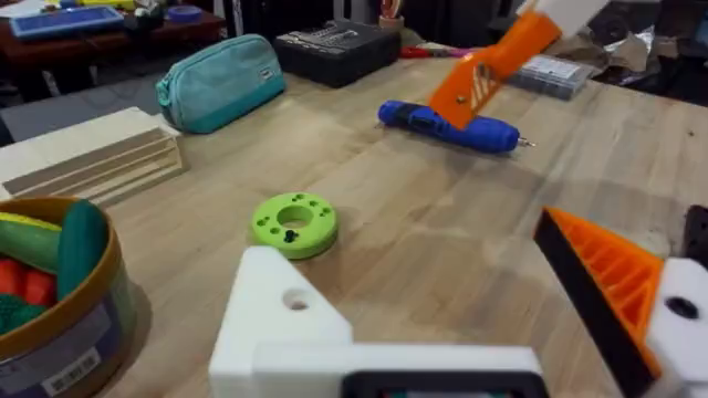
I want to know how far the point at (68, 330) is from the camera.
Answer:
Roughly 23.5 centimetres
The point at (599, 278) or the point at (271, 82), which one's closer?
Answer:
The point at (599, 278)
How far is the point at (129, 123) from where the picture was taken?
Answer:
Roughly 49.7 centimetres
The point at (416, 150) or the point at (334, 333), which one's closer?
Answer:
The point at (334, 333)
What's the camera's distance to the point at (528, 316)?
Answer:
Roughly 36.0 centimetres
